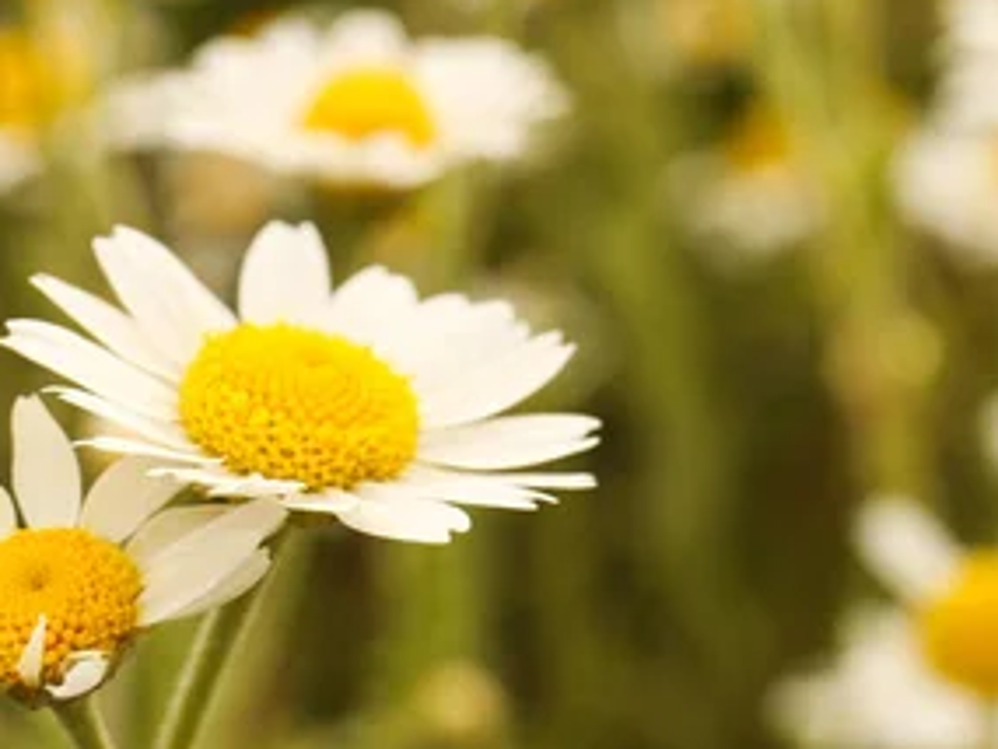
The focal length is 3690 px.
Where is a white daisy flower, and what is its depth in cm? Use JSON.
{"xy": [316, 386], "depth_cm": 17.3}
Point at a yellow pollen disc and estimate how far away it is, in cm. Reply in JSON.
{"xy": [299, 407], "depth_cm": 17.1}
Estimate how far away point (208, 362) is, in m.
0.17
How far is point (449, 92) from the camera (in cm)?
23.1
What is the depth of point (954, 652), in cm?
26.2
